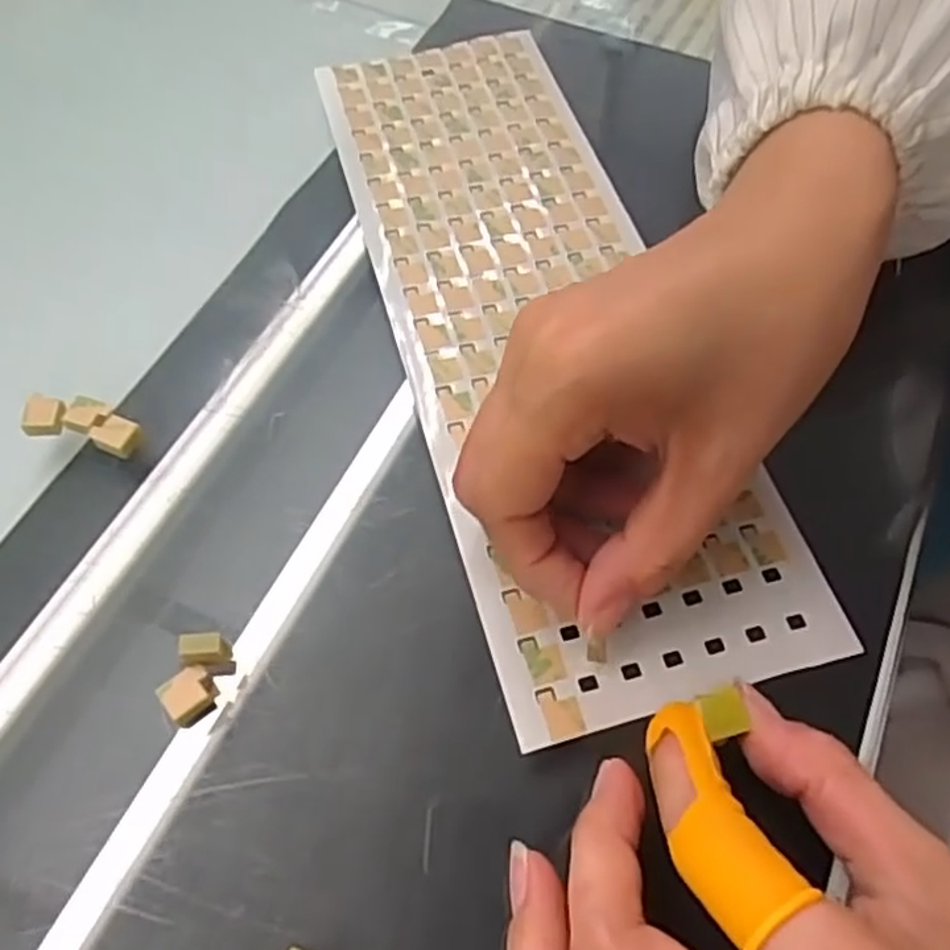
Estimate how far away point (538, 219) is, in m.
0.28
